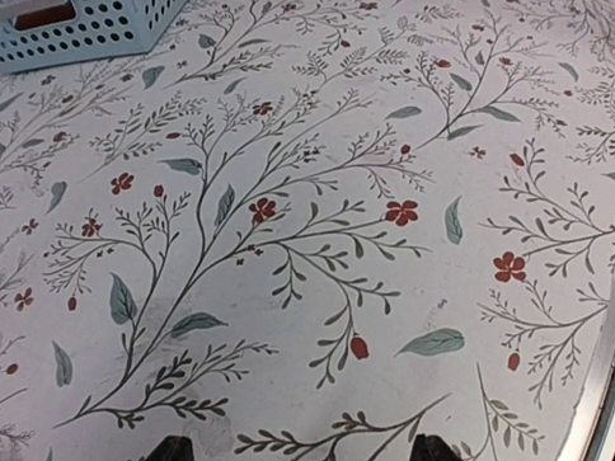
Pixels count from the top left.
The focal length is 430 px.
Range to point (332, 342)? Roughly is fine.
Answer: In camera coordinates, point (332, 342) has a depth of 184 millimeters.
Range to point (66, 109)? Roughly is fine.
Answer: In camera coordinates, point (66, 109) has a depth of 311 millimeters.
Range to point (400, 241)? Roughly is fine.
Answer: In camera coordinates, point (400, 241) has a depth of 213 millimeters.
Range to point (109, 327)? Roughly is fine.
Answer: In camera coordinates, point (109, 327) has a depth of 195 millimeters.
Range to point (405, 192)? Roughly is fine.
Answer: In camera coordinates, point (405, 192) has a depth of 231 millimeters.
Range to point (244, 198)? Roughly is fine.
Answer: In camera coordinates, point (244, 198) has a depth of 236 millimeters.
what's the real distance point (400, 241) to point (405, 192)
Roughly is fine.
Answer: The real-world distance between point (400, 241) and point (405, 192) is approximately 33 millimeters.
